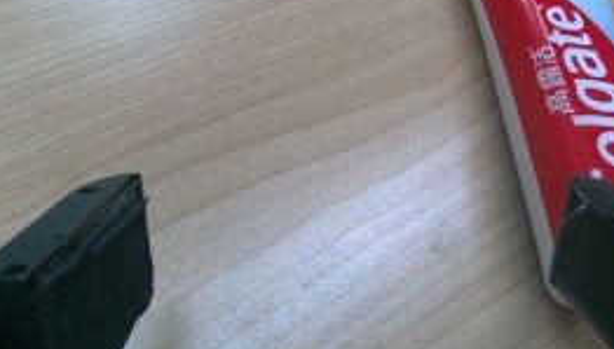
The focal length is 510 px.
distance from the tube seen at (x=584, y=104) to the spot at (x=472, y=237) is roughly 1.8 in
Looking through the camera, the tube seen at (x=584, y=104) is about 5.0 in away.
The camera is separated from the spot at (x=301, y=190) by 5.7 in.
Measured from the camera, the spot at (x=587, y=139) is 4.8 in away.
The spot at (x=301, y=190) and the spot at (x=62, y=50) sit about 3.5 in from each other.
